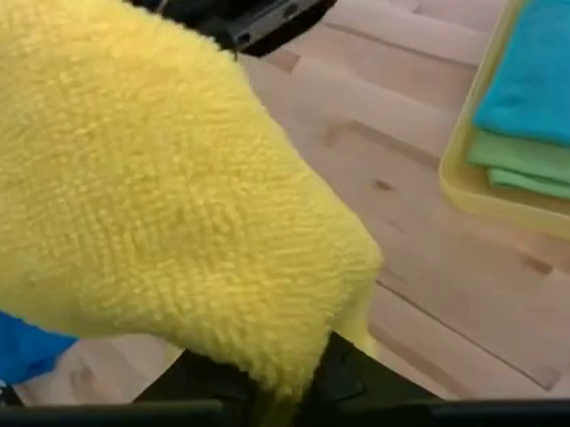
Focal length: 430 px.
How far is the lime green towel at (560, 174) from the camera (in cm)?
35.1
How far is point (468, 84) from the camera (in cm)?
41.5
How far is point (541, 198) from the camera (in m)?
0.364
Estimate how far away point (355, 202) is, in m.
0.431
